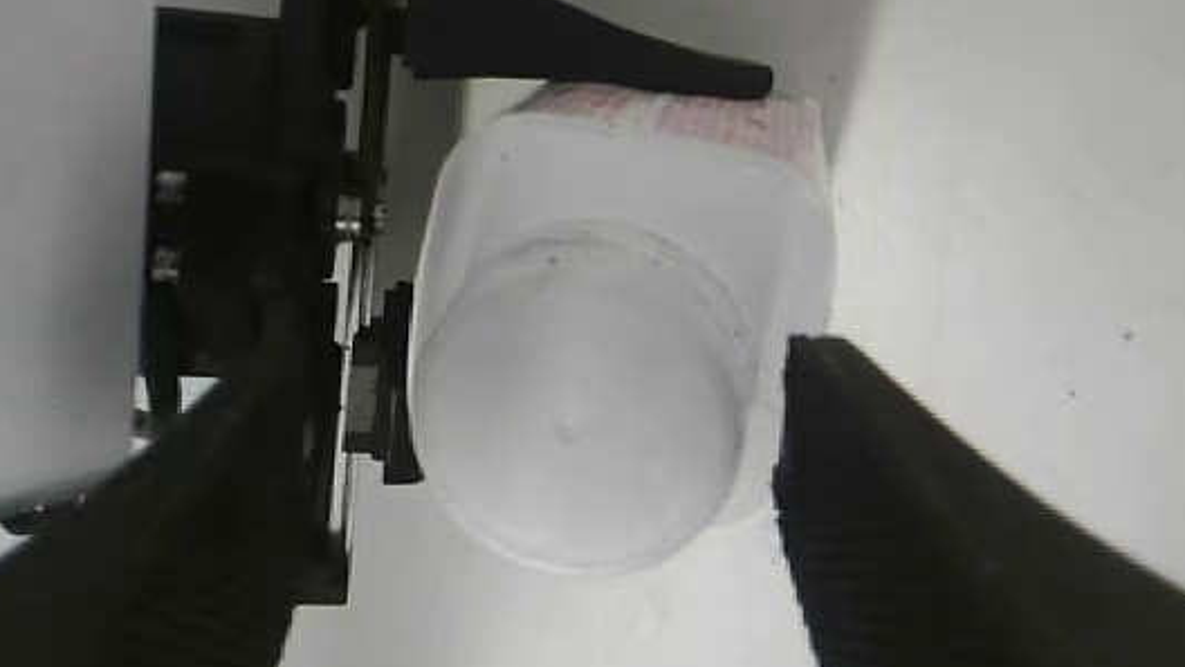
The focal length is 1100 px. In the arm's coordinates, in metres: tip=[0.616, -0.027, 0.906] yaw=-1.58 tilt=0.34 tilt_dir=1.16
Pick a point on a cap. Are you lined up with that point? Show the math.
Cap: pixel (589, 394)
Spot straight below the gripper: (549, 422)
Offset right in the image ≈ 0.004 m
Offset up in the image ≈ 0.004 m
Image right, in the arm's axes = (cos(yaw), sin(yaw)) = (cos(-1.58), sin(-1.58)) = (-0.009, -1.000)
Image up, in the arm's axes = (-sin(yaw), cos(yaw)) = (1.000, -0.009)
Move = offset right · image right + offset up · image up = 0.004 · (-0.009, -1.000) + 0.004 · (1.000, -0.009) = (0.004, -0.004) m
New position = tip + move = (0.616, -0.027) + (0.004, -0.004) = (0.620, -0.031) m
Length of the move = √(0.004² + (-0.004)²) = 0.006 m
Lined up (within 0.02 m)? 0.006 < 0.02, so yes
